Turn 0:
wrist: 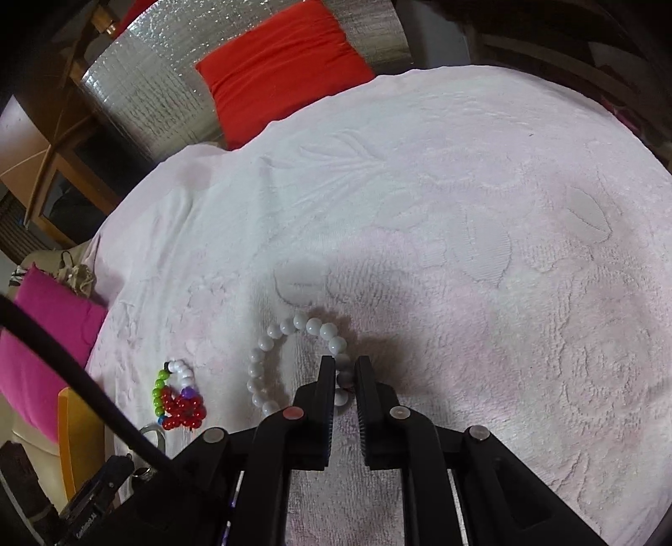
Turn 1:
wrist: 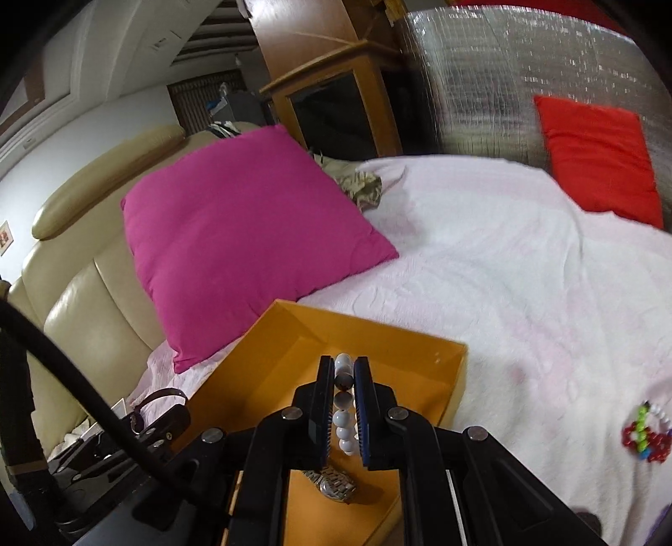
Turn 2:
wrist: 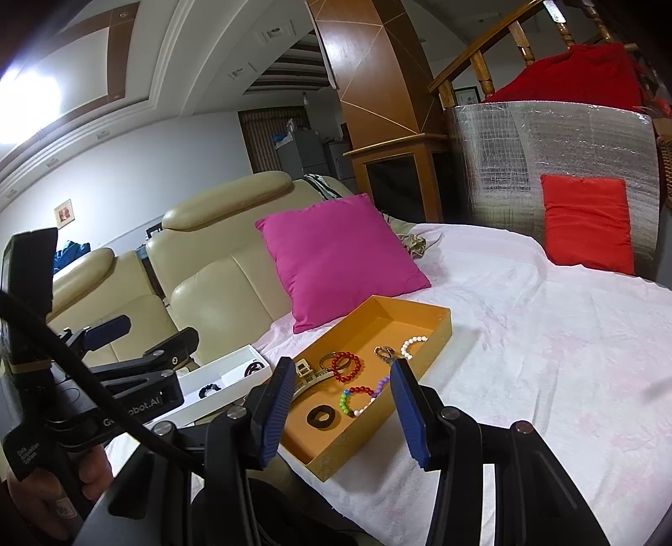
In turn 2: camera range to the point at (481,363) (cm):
39
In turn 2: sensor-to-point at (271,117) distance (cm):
402
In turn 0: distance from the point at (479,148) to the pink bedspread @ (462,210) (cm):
8
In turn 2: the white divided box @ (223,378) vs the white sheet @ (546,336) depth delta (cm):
19
